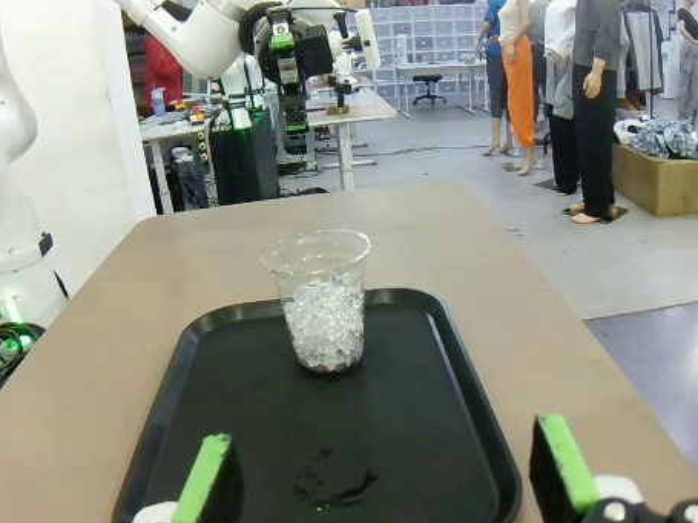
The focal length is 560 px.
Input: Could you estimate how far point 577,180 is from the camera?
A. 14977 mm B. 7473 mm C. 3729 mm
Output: C. 3729 mm
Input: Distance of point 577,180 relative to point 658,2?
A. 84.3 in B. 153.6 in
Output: B. 153.6 in
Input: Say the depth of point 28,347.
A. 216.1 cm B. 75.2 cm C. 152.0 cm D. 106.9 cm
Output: B. 75.2 cm
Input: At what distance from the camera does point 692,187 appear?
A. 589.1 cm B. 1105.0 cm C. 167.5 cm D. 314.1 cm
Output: D. 314.1 cm
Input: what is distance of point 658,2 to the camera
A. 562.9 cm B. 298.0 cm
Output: A. 562.9 cm
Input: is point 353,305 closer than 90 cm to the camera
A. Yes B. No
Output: A. Yes
